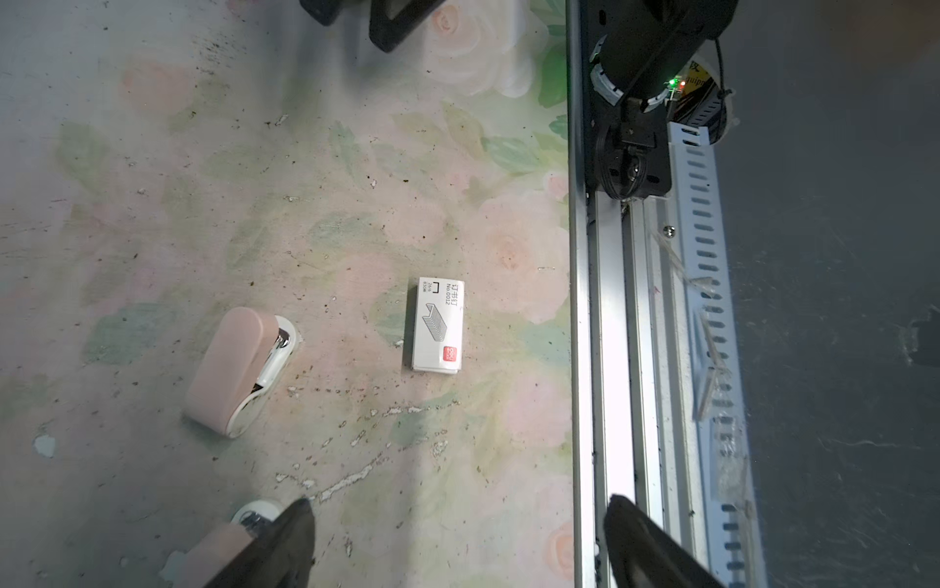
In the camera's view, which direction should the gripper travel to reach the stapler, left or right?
left
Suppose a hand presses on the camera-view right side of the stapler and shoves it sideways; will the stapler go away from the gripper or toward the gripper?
away from the gripper
